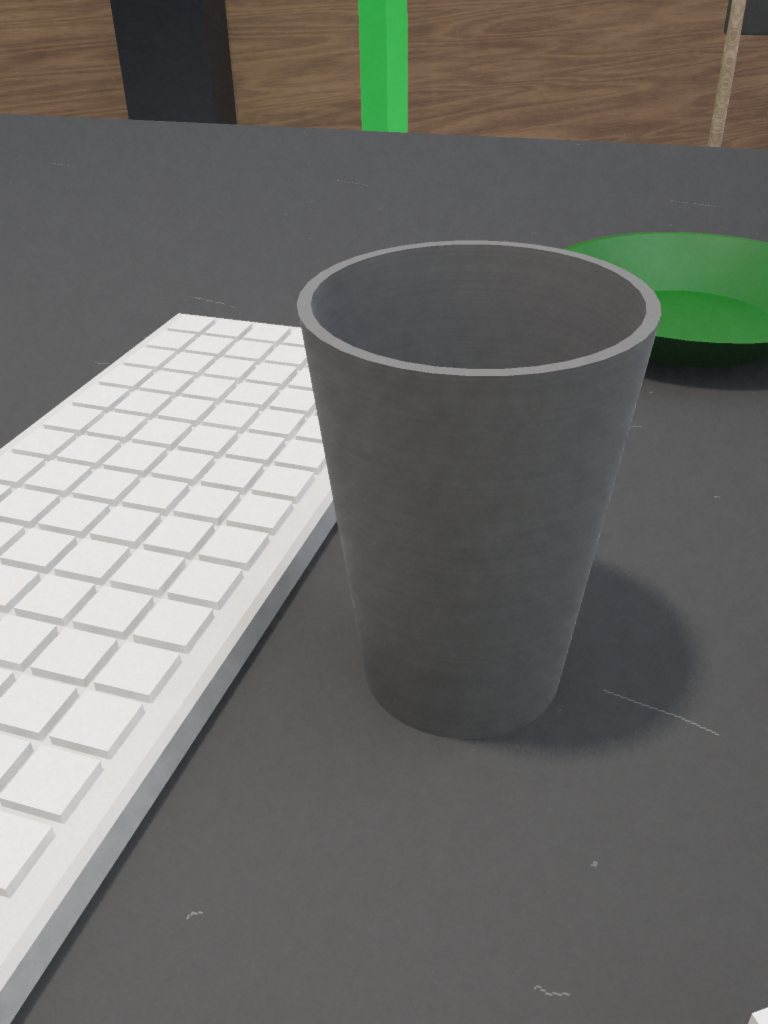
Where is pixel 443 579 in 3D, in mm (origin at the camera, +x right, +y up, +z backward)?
(13, -15, -207)

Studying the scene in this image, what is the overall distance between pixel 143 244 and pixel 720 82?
1.830 metres

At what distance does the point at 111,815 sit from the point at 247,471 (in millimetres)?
140

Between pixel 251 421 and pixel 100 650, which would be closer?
pixel 100 650

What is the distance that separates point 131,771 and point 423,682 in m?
0.072

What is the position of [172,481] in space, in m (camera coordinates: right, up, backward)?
(-0.072, 0.010, -0.318)

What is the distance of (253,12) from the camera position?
2473 millimetres

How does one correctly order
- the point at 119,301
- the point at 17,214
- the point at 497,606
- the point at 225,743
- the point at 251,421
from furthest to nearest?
1. the point at 17,214
2. the point at 119,301
3. the point at 251,421
4. the point at 225,743
5. the point at 497,606

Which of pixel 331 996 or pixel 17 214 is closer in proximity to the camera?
pixel 331 996

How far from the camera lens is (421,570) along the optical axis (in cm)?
20.8

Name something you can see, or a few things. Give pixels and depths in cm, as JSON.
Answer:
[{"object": "plate", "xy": [698, 293], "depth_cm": 48.7}]

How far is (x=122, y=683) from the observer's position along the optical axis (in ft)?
0.781

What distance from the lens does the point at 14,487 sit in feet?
1.054

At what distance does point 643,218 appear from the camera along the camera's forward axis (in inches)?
23.96

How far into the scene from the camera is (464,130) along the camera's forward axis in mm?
2947

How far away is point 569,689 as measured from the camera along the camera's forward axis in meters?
0.257

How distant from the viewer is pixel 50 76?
91.17 inches

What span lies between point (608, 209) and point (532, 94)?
265.4 centimetres
